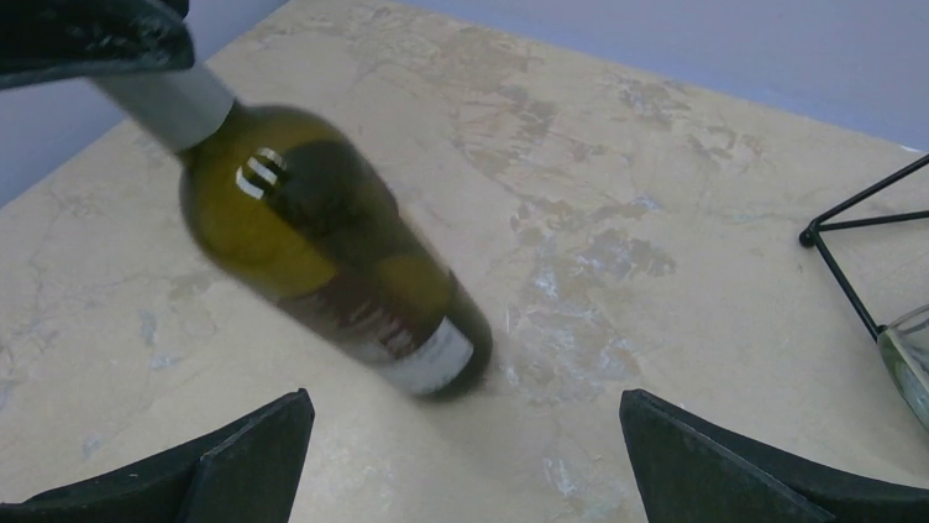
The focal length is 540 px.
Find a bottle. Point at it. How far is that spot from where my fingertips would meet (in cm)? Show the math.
Where the fingertips would meet: at (465, 398), depth ≈ 14.6 cm
Bottle: at (295, 221), depth ≈ 18.1 cm
Ahead = object depth - fingertip depth = 18.1 - 14.6 = 3.5 cm
Right of the fingertips ≈ -5.8 cm
Down from the fingertips ≈ -5.1 cm
Total distance = sqrt(ahead^2 + right^2 + down^2) = sqrt(3.5^2 + (-5.8)^2 + (-5.1)^2) = 8.5 cm
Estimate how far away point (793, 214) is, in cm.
37.8
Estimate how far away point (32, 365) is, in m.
0.43
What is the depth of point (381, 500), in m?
0.32
